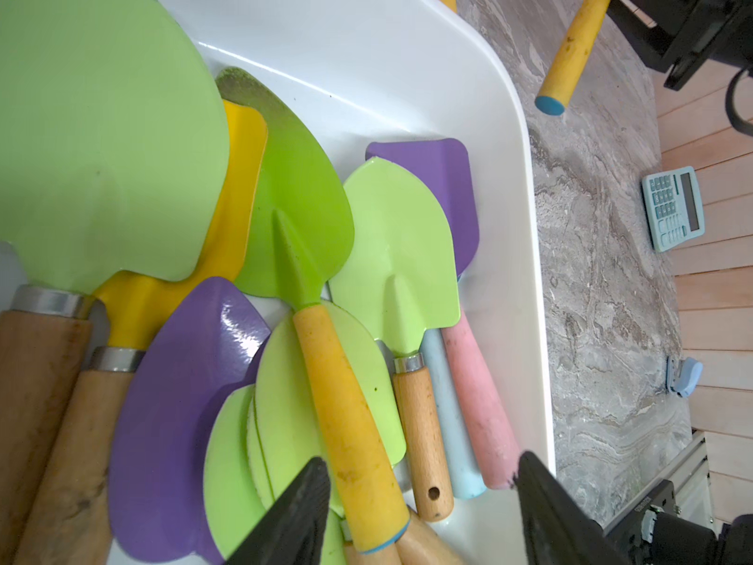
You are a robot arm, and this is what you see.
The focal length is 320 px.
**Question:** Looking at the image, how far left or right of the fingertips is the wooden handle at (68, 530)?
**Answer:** left by 10.7 cm

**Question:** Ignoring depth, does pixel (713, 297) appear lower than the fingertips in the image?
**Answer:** no

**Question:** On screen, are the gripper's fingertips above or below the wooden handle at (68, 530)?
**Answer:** above

